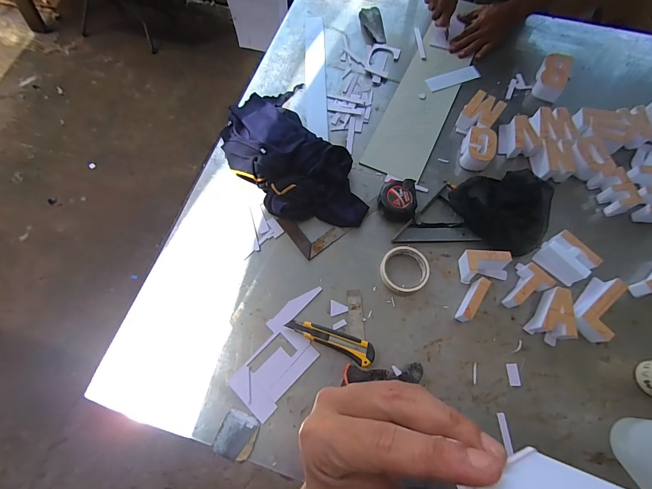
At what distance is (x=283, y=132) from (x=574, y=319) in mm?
656

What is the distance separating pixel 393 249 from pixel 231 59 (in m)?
1.894

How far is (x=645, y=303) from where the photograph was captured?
0.626 meters

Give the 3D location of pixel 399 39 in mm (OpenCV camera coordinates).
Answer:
(196, -550, 886)

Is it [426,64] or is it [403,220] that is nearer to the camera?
[403,220]

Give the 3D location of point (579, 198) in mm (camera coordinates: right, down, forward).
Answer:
(569, -103, 742)

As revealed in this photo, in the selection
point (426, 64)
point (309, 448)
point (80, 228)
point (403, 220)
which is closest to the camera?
point (309, 448)

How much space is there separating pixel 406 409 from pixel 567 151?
2.552 feet

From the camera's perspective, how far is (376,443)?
0.148 meters

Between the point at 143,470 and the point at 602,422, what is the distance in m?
1.456

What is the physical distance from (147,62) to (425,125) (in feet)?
6.119

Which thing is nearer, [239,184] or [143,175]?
[239,184]

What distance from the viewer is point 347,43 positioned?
0.888m

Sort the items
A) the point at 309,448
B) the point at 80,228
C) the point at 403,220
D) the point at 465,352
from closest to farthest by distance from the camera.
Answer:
1. the point at 309,448
2. the point at 465,352
3. the point at 403,220
4. the point at 80,228

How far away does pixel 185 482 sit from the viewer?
124.0 centimetres

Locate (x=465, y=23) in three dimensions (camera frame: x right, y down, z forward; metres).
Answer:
(0.380, -0.602, 0.899)

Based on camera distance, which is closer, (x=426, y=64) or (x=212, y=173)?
(x=212, y=173)

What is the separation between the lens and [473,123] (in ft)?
2.470

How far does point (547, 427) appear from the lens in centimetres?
55.4

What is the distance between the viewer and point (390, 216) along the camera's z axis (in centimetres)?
67.7

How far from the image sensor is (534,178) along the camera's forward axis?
72.5 cm

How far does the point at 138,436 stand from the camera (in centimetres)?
128.3

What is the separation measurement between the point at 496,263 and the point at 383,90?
501 millimetres
